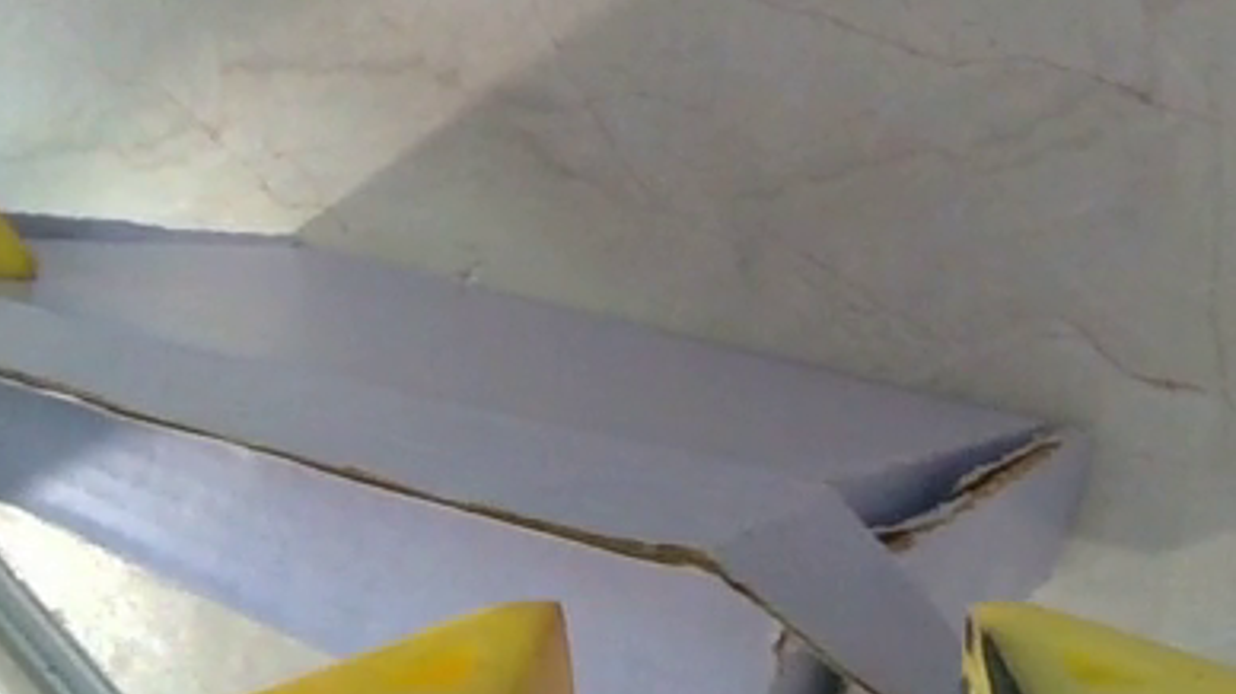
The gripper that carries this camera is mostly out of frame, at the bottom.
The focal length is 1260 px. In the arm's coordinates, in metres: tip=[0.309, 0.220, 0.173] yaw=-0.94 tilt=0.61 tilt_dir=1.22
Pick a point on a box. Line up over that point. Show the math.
Box: pixel (358, 450)
Going straight down, the gripper lands at: (829, 612)
Offset right in the picture ≈ -0.047 m
Offset up in the picture ≈ 0.012 m
Picture right, in the arm's axes = (cos(yaw), sin(yaw)) = (cos(-0.94), sin(-0.94)) = (0.590, -0.808)
Picture up, in the arm's axes = (-sin(yaw), cos(yaw)) = (0.808, 0.590)
Move = offset right × picture right + offset up × picture up = -0.047 × (0.590, -0.808) + 0.012 × (0.808, 0.590) = (-0.018, 0.045) m
Goal = tip + move = (0.309, 0.220) + (-0.018, 0.045) = (0.291, 0.265) m
Length of the move = √((-0.018)² + 0.045²) = 0.048 m
Lined up before the move (within 0.02 m)? 0.048 ≥ 0.02, so no
